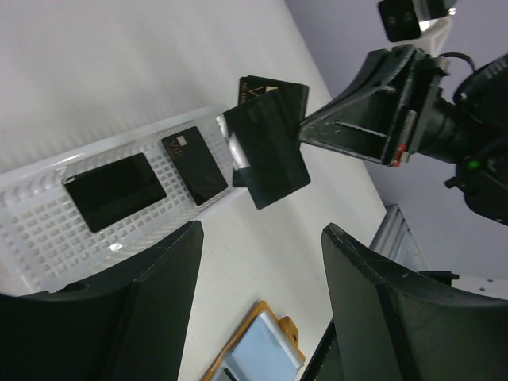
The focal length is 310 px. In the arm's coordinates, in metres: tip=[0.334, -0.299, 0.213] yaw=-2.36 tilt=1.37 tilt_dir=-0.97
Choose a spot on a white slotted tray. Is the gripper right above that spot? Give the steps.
White slotted tray: at (50, 250)
Going straight down, the gripper lands at: (117, 277)
Offset right in the picture: about -0.057 m
Offset up in the picture: about 0.015 m
Picture right, in the arm's axes = (cos(yaw), sin(yaw)) = (cos(-2.36), sin(-2.36)) = (-0.710, -0.704)
Picture up, in the arm's axes = (-sin(yaw), cos(yaw)) = (0.704, -0.710)
Move = offset right * picture right + offset up * picture up = -0.057 * (-0.710, -0.704) + 0.015 * (0.704, -0.710) = (0.051, 0.029) m
Target = tip + move = (0.334, -0.299) + (0.051, 0.029) = (0.385, -0.270) m
Distance to move = sqrt(0.051^2 + 0.029^2) = 0.059 m
Lined up (within 0.02 m)? 0.059 >= 0.02, so no
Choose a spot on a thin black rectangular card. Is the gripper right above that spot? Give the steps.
Thin black rectangular card: at (113, 190)
Going straight down, the gripper lands at: (117, 277)
Offset right in the picture: about -0.021 m
Offset up in the picture: about 0.078 m
Picture right, in the arm's axes = (cos(yaw), sin(yaw)) = (cos(-2.36), sin(-2.36)) = (-0.710, -0.704)
Picture up, in the arm's axes = (-sin(yaw), cos(yaw)) = (0.704, -0.710)
Move = offset right * picture right + offset up * picture up = -0.021 * (-0.710, -0.704) + 0.078 * (0.704, -0.710) = (0.070, -0.041) m
Target = tip + move = (0.334, -0.299) + (0.070, -0.041) = (0.404, -0.340) m
Distance to move = sqrt(0.070^2 + (-0.041)^2) = 0.081 m
Lined up (within 0.02 m)? 0.081 >= 0.02, so no
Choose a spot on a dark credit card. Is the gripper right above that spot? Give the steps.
Dark credit card: at (187, 150)
Going straight down, the gripper lands at: (117, 277)
Offset right in the picture: about 0.048 m
Offset up in the picture: about 0.151 m
Picture right, in the arm's axes = (cos(yaw), sin(yaw)) = (cos(-2.36), sin(-2.36)) = (-0.710, -0.704)
Picture up, in the arm's axes = (-sin(yaw), cos(yaw)) = (0.704, -0.710)
Move = offset right * picture right + offset up * picture up = 0.048 * (-0.710, -0.704) + 0.151 * (0.704, -0.710) = (0.072, -0.141) m
Target = tip + move = (0.334, -0.299) + (0.072, -0.141) = (0.406, -0.440) m
Distance to move = sqrt(0.072^2 + (-0.141)^2) = 0.158 m
Lined up (within 0.02 m)? 0.158 >= 0.02, so no
